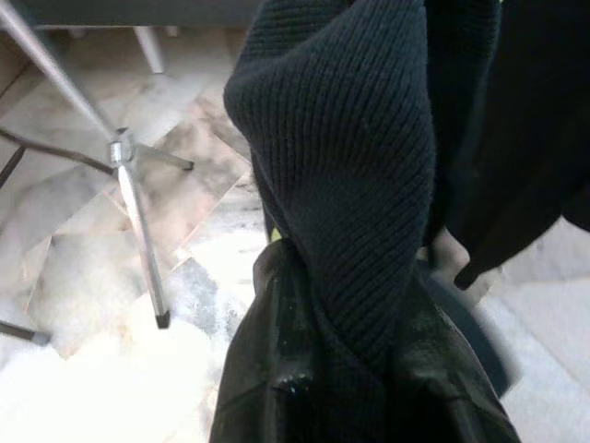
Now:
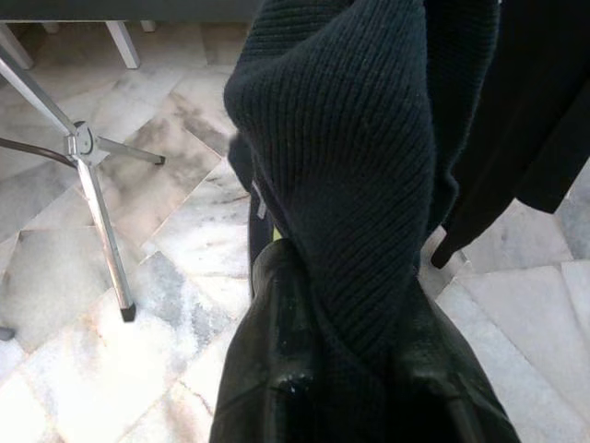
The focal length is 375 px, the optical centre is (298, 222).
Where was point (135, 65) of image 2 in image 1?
[161, 70]
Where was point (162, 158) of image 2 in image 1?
[191, 163]
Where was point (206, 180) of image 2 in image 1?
[236, 186]
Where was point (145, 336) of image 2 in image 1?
[179, 343]
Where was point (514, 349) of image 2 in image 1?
[556, 362]
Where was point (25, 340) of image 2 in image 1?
[60, 345]
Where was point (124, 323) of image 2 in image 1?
[159, 330]
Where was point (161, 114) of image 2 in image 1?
[189, 119]
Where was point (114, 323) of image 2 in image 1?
[149, 329]
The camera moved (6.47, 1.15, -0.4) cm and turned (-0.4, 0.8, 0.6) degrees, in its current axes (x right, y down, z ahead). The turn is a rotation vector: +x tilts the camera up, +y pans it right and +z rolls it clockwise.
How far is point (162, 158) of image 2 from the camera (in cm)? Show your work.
Same point in image 1: (191, 163)
Lens distortion: small
Without the rotation = (191, 163) rotated by (0.4, -0.8, -0.6) degrees = (185, 161)
Parallax in x = 185 - 162 = 23 px
Pixels from centre = 185 - 298 = -113 px
Depth = (focal length · move right - pixels from centre · move ahead) / parallax = (375 · 6.47 - (-113) · (-0.4)) / 23 = (2426.25 - 45.2) / 23 = 2381.05 / 23 = 103.5 cm
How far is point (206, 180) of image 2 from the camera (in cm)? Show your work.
Same point in image 1: (236, 186)
Lens distortion: small
Without the rotation = (236, 186) rotated by (0.4, -0.8, -0.6) degrees = (230, 184)
Parallax in x = 230 - 206 = 24 px
Pixels from centre = 230 - 298 = -68 px
Depth = (focal length · move right - pixels from centre · move ahead) / parallax = (375 · 6.47 - (-68) · (-0.4)) / 24 = (2426.25 - 27.2) / 24 = 2399.05 / 24 = 100.0 cm
